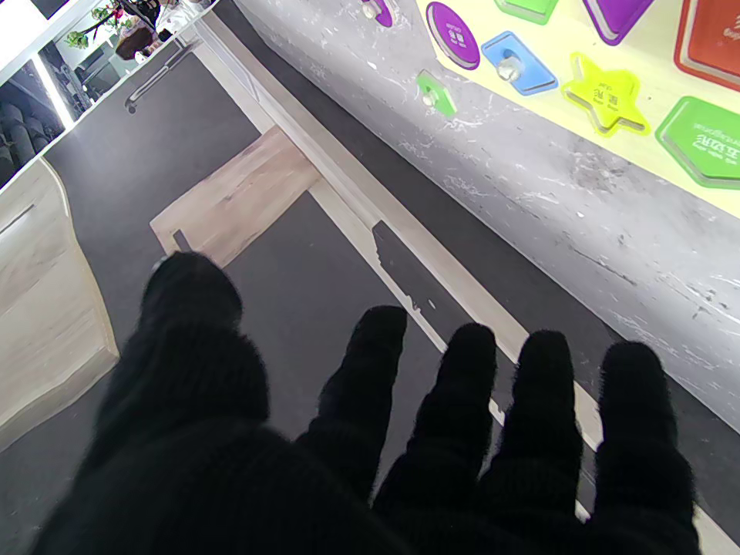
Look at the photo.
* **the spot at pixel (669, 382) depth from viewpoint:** 44.1 cm
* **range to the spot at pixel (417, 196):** 64.3 cm
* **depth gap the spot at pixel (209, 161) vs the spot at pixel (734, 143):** 66.8 cm
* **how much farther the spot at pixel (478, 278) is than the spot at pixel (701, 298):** 29.5 cm
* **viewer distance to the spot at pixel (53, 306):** 84.3 cm
